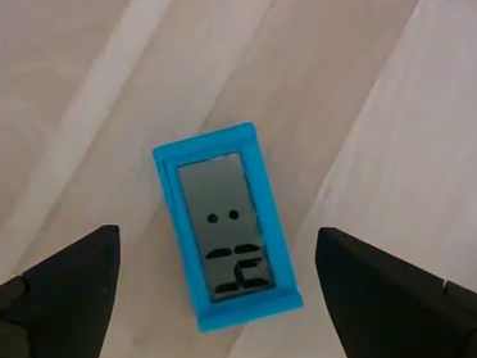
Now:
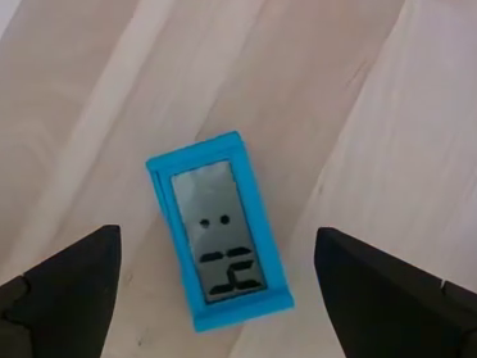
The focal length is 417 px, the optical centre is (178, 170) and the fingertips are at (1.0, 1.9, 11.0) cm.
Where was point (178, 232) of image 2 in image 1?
[184, 227]
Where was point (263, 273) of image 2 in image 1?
[272, 272]
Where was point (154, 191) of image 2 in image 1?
[159, 182]
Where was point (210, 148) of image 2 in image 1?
[223, 138]
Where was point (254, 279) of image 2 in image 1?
[262, 277]
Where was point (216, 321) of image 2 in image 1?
[221, 320]
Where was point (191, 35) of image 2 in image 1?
[200, 18]
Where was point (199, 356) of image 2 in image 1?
[198, 355]
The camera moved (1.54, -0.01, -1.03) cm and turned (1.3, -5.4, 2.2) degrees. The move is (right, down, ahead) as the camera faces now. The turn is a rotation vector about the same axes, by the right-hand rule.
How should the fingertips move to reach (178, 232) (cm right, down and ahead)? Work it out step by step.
Same point in image 1: (184, 227)
Lens distortion: small
With the camera's turn undone = (184, 227) rotated by (-1.3, 5.4, -2.2) degrees = (226, 236)
Disparity in x = 226 - 178 = 48 px
Pixels from centre = 226 - 178 = 48 px
Depth = (focal length * move right - pixels from centre * move ahead) / disparity = (417 * 1.54 - 48 * (-1.03)) / 48 = (642.18 - (-49.44)) / 48 = 691.62 / 48 = 14.4 cm
Right of the camera = (x - centre x) * depth / focal length = (178 - 178) * 14.4 / 417 = 0.0 cm
Down from the camera = (y - centre y) * depth / focal length = (232 - 170) * 14.4 / 417 = 2.1 cm
From the fingertips = (right, down, depth) - fingertips = (0.0, 2.1, 14.4) - (1.0, 1.9, 11.0) = (-1.0, 0.2, 3.4) cm
Is that point where the fingertips would close? no
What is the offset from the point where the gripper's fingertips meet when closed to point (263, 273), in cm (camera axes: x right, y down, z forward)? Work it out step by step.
Same point in image 1: (272, 272)
Lens distortion: small
With the camera's turn undone = (272, 272) rotated by (-1.3, 5.4, -2.2) degrees = (319, 280)
Disparity in x = 319 - 263 = 56 px
Pixels from centre = 319 - 178 = 141 px
Depth = (focal length * move right - pixels from centre * move ahead) / disparity = (417 * 1.54 - 141 * (-1.03)) / 56 = (642.18 - (-145.23)) / 56 = 787.41 / 56 = 14.1 cm
Right of the camera = (x - centre x) * depth / focal length = (263 - 178) * 14.1 / 417 = 2.9 cm
Down from the camera = (y - centre y) * depth / focal length = (273 - 170) * 14.1 / 417 = 3.5 cm
From the fingertips = (right, down, depth) - fingertips = (2.9, 3.5, 14.1) - (1.0, 1.9, 11.0) = (1.9, 1.6, 3.1) cm
Is that point where the fingertips would close? no
